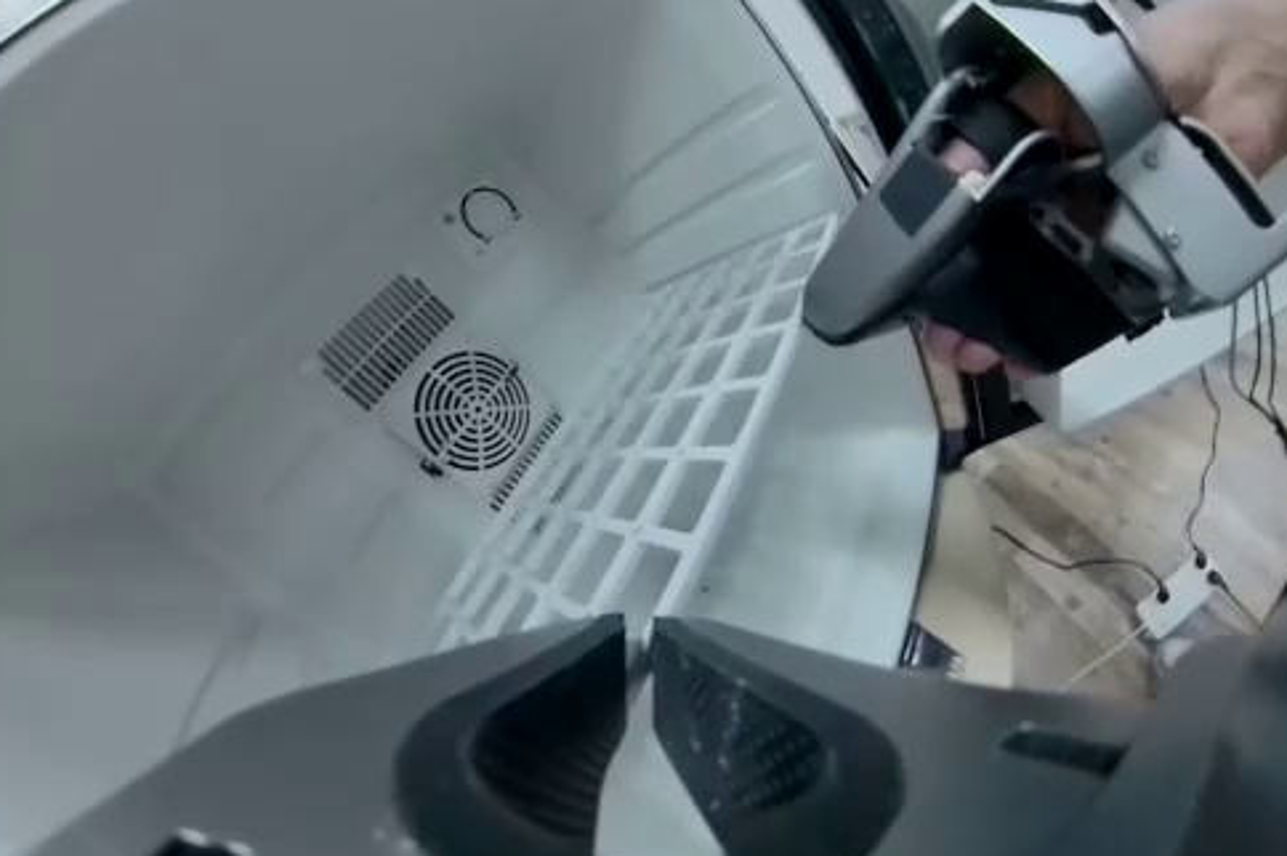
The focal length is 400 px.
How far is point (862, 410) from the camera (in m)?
0.325
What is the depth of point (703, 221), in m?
0.262
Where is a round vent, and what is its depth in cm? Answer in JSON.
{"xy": [471, 397], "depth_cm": 26.0}
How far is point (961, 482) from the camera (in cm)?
30.9
